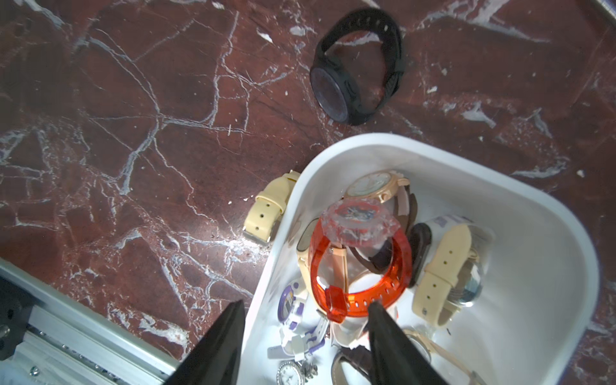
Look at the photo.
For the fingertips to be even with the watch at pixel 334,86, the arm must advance 92 millimeters.
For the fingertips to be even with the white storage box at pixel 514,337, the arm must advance 20 millimeters.
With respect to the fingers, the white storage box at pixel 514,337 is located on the right.
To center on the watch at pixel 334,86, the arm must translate right.
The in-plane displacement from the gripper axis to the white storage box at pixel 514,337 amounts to 131 millimeters to the right and 49 millimeters down.
